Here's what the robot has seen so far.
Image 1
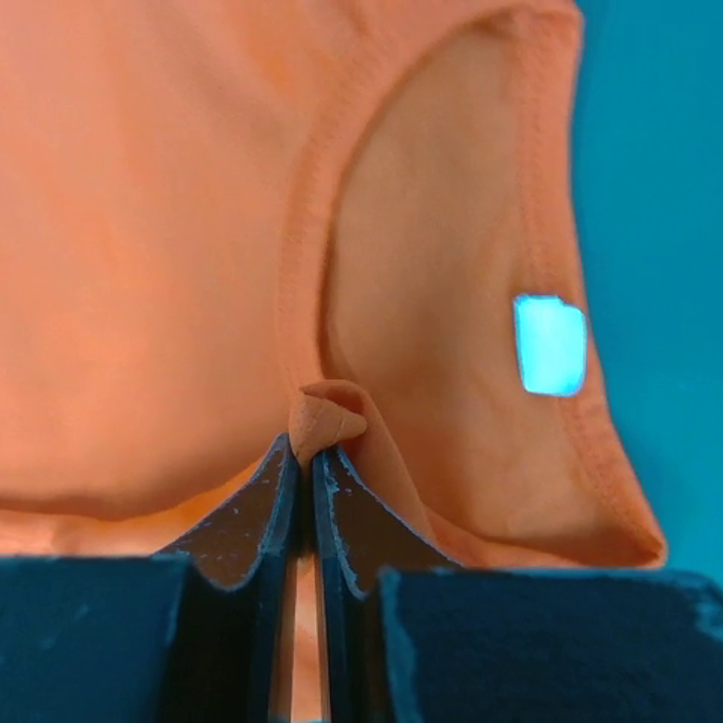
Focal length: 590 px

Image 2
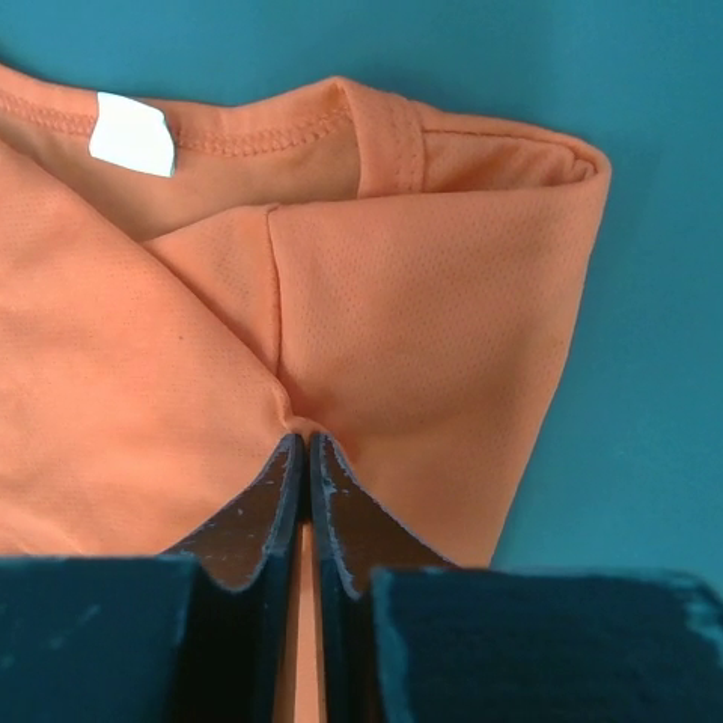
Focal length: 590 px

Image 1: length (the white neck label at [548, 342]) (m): 0.03
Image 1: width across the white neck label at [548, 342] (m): 0.02
